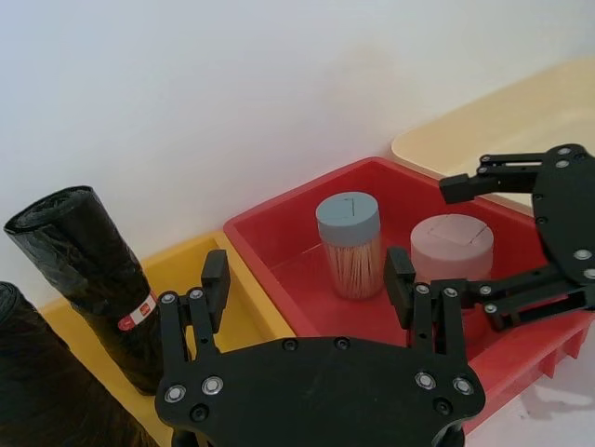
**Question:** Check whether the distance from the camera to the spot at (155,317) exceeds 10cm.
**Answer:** yes

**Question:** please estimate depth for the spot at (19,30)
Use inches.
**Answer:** around 9.3in

